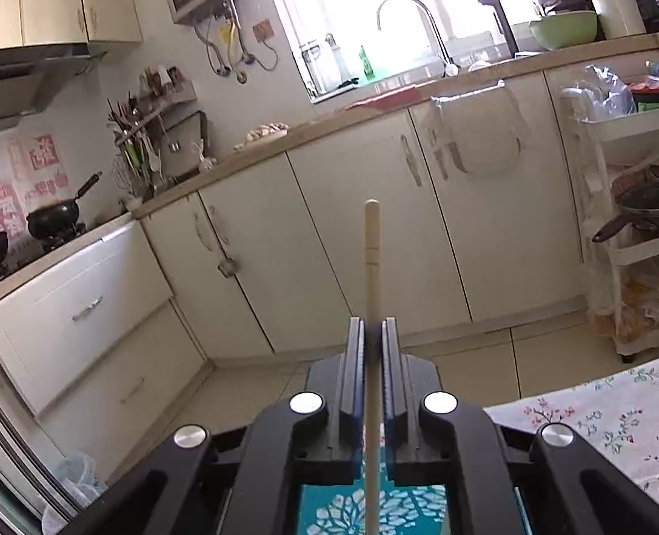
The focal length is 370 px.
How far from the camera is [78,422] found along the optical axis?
0.918 meters

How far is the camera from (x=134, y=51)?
1.569 metres

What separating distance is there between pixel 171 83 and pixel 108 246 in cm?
87.5

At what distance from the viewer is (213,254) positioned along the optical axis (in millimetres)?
1265

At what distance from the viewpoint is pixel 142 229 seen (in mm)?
1318

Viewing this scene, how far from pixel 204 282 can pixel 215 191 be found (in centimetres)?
36.3

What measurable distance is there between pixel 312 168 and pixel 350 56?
705 millimetres

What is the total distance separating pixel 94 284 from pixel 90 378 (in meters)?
0.312

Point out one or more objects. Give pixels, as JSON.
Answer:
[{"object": "pale chopstick", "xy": [371, 259]}]

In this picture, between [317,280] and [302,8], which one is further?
[302,8]

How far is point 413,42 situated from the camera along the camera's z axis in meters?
1.266

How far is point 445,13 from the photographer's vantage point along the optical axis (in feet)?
3.895

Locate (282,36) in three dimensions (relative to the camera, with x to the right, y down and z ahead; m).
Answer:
(-0.229, -0.979, 1.368)

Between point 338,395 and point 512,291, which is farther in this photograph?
point 512,291

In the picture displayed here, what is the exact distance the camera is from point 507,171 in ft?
2.767

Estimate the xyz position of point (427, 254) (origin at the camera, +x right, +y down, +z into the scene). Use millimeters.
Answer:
(274, -34, 1020)

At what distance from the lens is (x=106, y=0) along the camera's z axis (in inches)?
50.62
